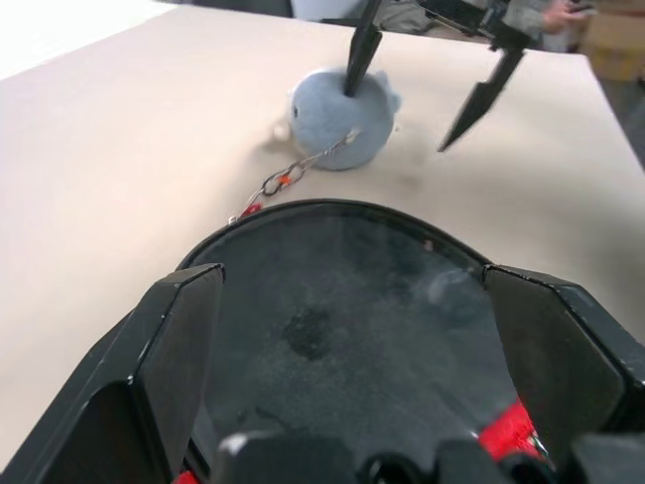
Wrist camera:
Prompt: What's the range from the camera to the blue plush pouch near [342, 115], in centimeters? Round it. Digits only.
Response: 28

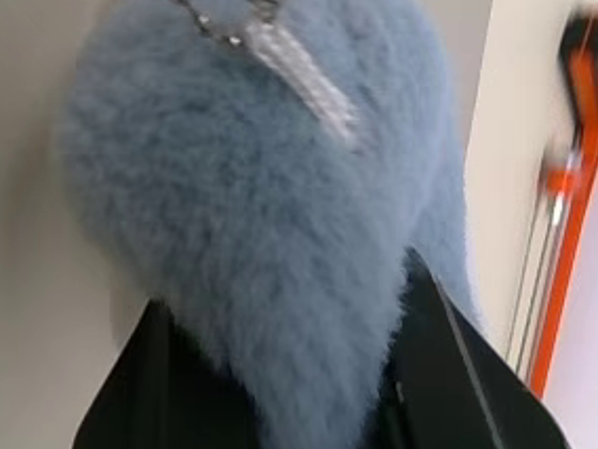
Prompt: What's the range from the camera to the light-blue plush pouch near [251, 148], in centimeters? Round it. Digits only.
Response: 6

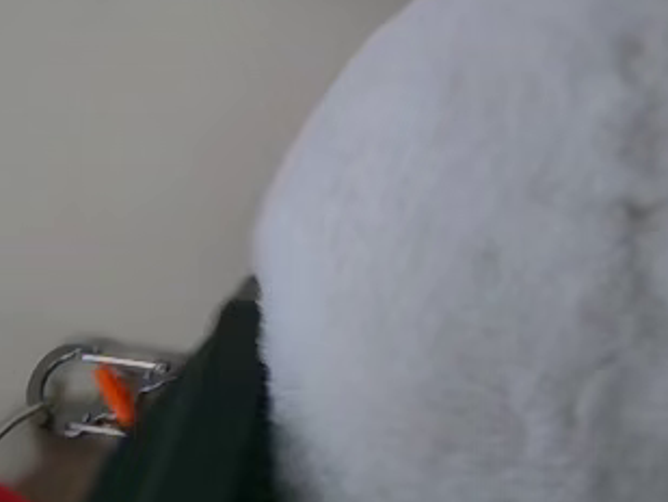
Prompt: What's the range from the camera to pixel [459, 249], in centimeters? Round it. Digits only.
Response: 6

